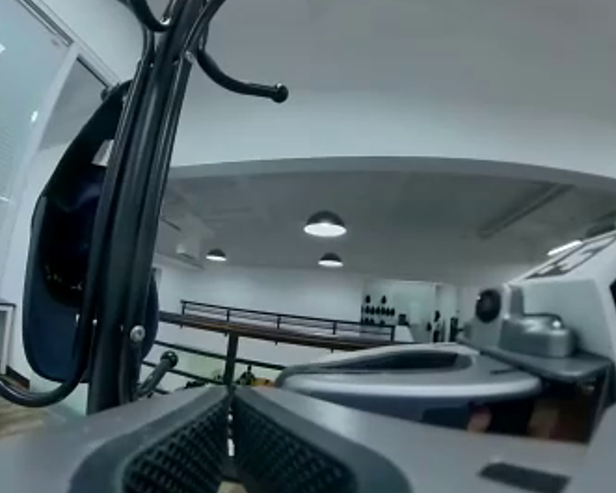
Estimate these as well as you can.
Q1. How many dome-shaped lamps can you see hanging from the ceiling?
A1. Three

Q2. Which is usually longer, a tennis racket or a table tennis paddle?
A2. A tennis racket

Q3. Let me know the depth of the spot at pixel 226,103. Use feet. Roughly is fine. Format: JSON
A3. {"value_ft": 7}

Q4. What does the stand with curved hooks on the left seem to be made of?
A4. Metal

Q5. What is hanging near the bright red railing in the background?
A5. The railing is dark, not red.

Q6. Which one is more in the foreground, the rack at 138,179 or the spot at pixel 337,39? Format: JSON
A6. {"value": "rack at 138,179"}

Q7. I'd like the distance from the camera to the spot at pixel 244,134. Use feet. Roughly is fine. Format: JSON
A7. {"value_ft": 7}

